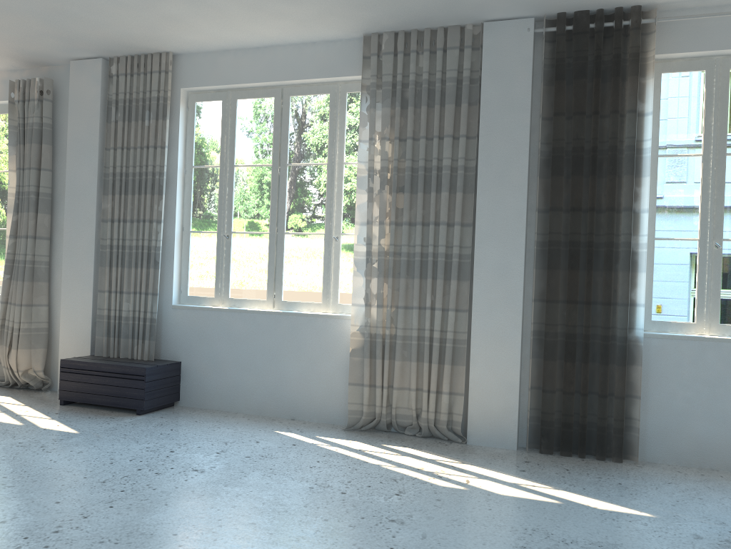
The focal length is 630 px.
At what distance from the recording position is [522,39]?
15.5 feet

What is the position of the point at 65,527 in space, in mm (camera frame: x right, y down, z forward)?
(-1407, 1149, 2968)

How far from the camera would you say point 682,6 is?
4.46 meters

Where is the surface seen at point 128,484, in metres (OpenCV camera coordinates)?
(-1.35, 1.15, 3.61)

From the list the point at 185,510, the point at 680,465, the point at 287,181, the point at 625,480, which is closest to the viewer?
the point at 185,510

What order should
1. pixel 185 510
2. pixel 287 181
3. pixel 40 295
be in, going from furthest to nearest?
1. pixel 40 295
2. pixel 287 181
3. pixel 185 510

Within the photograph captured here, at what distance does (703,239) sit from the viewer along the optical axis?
4.52m

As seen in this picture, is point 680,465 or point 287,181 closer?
point 680,465

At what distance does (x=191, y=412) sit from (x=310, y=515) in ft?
8.64

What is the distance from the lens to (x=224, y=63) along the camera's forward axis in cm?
569

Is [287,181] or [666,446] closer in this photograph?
[666,446]

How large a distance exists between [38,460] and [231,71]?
140 inches

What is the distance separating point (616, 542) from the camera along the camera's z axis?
305 centimetres

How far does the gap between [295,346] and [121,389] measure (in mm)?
1540

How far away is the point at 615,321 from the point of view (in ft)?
15.1

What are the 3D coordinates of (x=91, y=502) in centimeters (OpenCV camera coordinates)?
(-143, 115, 330)

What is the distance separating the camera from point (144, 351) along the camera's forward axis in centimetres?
578

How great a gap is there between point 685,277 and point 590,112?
4.52 feet

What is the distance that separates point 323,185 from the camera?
5483mm

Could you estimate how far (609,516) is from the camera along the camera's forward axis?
11.2 ft

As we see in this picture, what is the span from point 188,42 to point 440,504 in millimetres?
4362

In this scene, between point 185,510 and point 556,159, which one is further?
point 556,159

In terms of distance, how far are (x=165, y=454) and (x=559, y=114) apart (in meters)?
3.66
